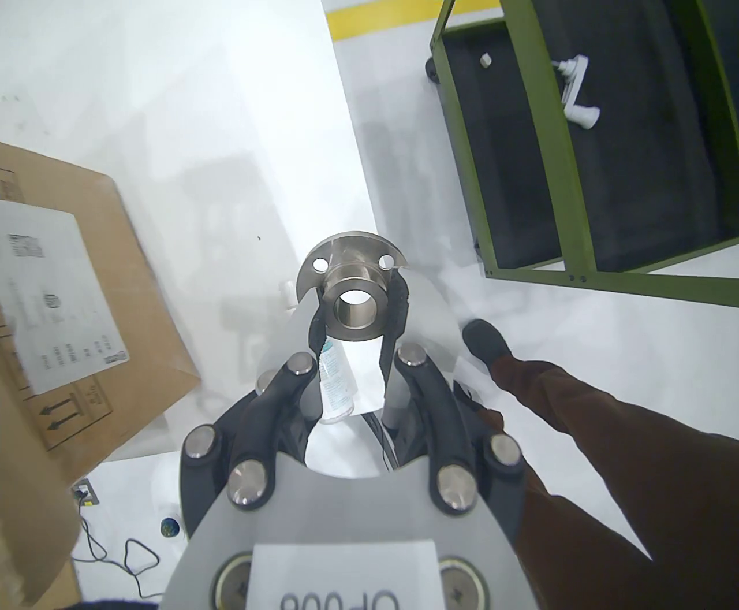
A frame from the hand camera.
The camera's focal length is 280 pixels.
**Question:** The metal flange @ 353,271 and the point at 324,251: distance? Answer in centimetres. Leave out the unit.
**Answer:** 1.8

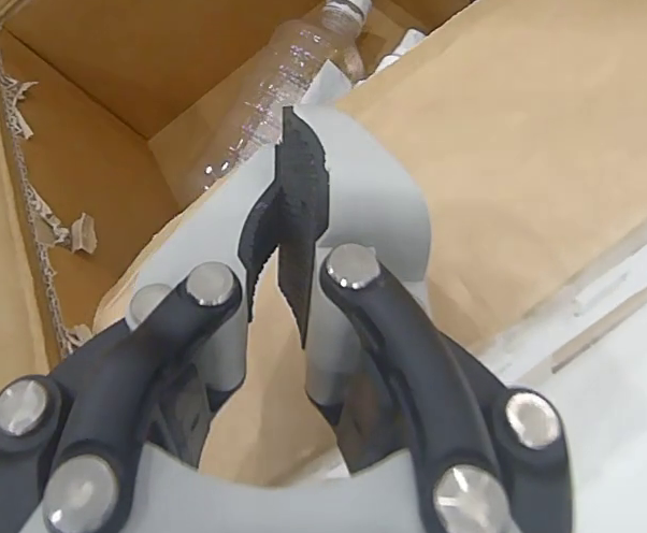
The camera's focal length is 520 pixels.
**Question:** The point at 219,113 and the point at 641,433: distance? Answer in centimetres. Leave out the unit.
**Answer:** 30.5

